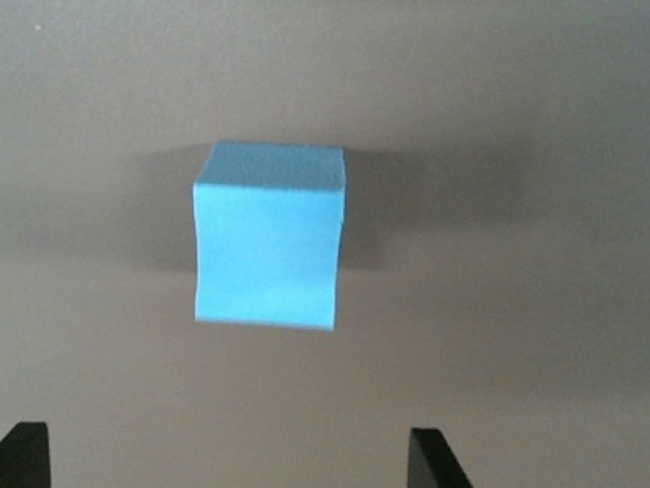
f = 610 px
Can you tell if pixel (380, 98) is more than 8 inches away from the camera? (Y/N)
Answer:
Y
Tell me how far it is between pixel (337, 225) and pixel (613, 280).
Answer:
6.3 inches
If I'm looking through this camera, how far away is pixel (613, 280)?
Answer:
12.4 inches
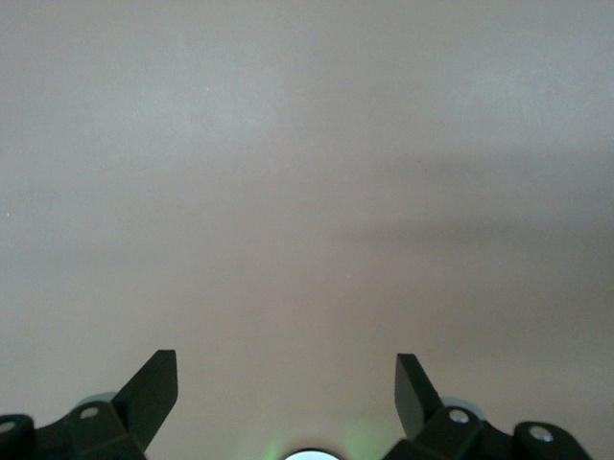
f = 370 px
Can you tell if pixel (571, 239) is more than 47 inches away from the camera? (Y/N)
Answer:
N
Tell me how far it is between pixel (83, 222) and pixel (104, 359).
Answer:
9.7 inches
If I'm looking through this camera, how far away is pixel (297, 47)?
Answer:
19.9 inches
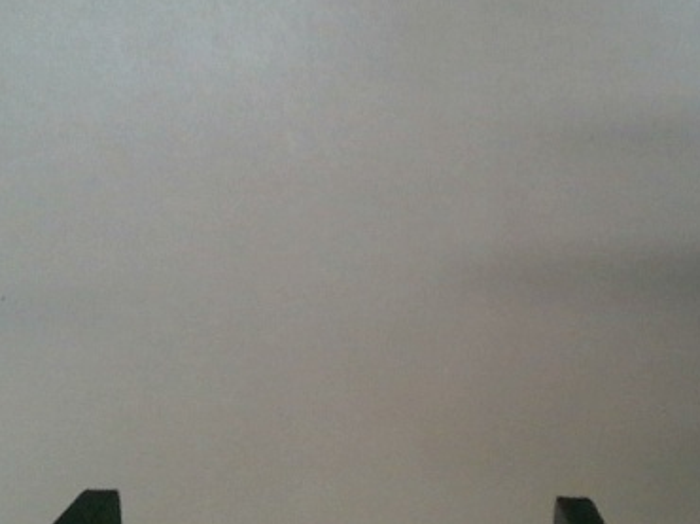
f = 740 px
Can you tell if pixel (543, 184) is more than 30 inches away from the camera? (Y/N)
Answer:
N
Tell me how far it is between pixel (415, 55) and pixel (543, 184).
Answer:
5.1 inches
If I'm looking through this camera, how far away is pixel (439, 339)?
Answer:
22.0 inches
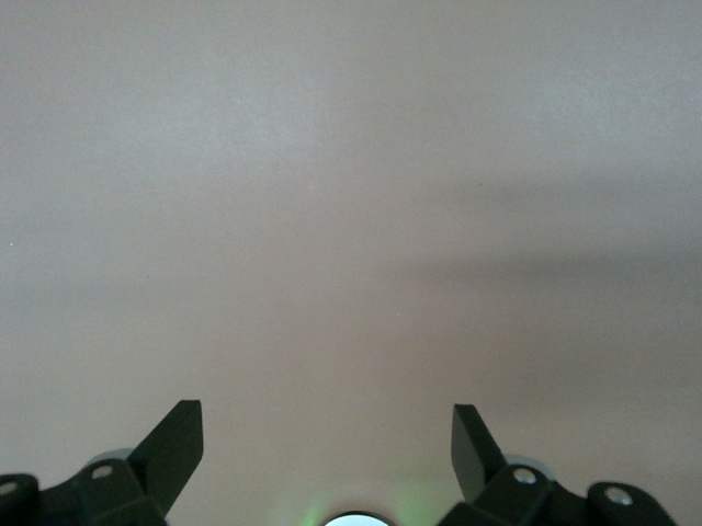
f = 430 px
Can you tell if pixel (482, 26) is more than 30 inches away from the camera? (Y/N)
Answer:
N
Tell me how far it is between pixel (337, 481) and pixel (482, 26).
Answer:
26.2 inches
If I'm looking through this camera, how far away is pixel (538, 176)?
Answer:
21.0 inches
